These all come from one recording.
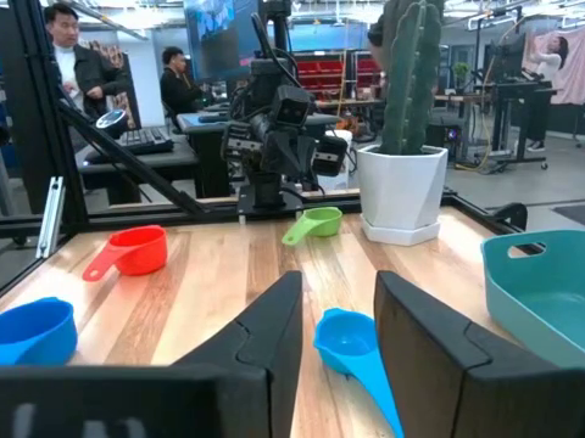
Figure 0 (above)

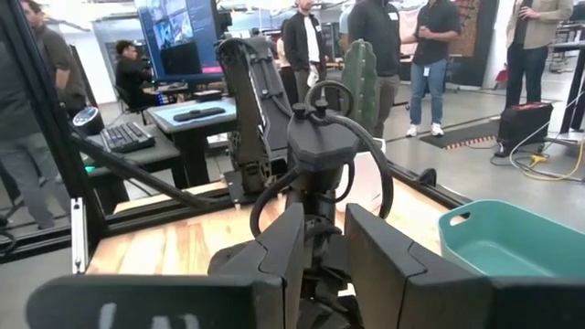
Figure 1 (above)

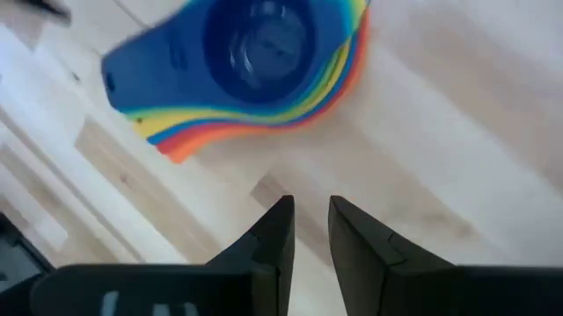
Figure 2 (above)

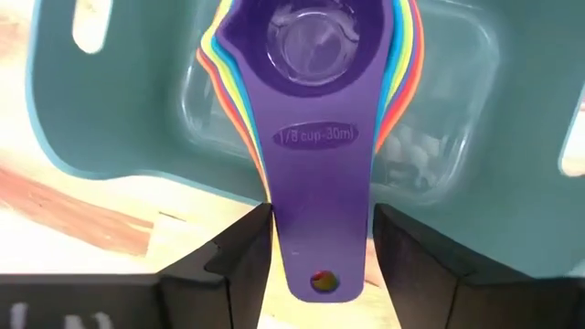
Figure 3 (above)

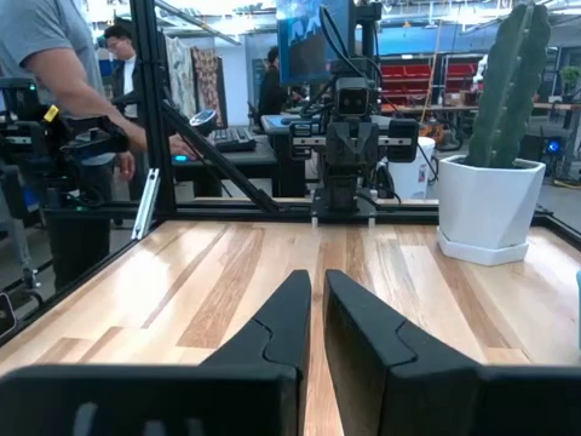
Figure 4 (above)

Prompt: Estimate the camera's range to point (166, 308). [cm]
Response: 47.8 cm.

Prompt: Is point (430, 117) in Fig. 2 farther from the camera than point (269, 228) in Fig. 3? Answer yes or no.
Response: Yes.

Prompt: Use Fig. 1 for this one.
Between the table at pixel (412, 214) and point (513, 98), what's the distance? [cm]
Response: 352.9 cm.

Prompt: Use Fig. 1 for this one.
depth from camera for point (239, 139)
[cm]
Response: 66.2 cm.

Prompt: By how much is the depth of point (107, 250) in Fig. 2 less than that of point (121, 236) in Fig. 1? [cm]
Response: 39.8 cm.

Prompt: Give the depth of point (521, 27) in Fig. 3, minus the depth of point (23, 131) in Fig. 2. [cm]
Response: -13.2 cm.

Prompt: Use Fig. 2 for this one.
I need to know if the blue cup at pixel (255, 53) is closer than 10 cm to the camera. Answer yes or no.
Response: No.

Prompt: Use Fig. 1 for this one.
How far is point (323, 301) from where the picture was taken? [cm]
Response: 25.6 cm.

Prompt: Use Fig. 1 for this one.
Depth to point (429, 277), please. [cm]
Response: 5.8 cm.

